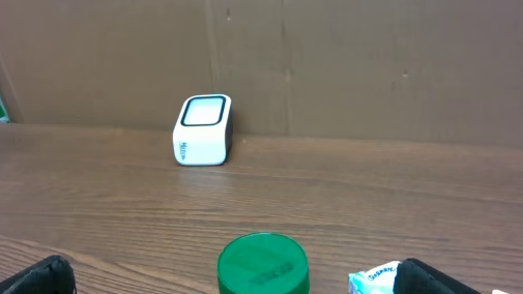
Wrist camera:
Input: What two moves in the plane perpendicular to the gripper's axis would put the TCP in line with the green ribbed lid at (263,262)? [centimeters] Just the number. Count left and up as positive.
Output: [-1.9, -10.1]
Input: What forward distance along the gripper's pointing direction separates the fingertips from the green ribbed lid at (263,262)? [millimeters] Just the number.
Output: 113
